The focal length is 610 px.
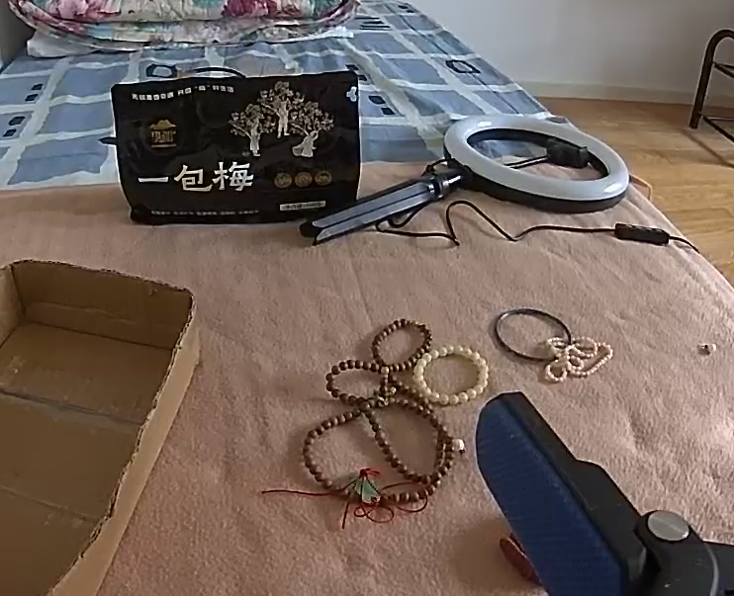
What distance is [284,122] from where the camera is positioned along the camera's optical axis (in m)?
0.556

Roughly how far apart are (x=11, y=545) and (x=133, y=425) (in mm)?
120

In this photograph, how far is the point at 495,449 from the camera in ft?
0.373

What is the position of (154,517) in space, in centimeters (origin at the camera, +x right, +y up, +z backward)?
(-12.3, -13.8, -34.2)

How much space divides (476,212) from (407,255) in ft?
0.378

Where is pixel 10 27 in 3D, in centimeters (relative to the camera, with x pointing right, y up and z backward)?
(-75.6, 58.5, -106.0)

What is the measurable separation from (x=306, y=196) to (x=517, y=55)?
153.9 centimetres

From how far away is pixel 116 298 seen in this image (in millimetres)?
430

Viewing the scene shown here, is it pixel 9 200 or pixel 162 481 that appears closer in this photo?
pixel 162 481

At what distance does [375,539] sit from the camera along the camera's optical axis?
0.353 m

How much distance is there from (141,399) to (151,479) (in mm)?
67

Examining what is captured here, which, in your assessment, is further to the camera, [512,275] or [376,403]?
[512,275]

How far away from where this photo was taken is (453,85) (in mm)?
1056

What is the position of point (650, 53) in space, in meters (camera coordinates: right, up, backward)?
(1.097, 0.835, -1.962)

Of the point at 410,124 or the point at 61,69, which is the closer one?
the point at 410,124

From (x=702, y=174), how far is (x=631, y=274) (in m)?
1.303

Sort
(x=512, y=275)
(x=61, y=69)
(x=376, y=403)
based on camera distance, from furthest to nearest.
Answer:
(x=61, y=69), (x=512, y=275), (x=376, y=403)

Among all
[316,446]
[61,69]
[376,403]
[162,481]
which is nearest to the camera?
[162,481]

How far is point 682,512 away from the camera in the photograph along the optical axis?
378mm

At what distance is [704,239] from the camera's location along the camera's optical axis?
1.327 meters

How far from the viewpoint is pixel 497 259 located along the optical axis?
0.600 meters

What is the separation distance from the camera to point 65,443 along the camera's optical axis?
0.364 metres

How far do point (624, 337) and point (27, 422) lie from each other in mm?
491
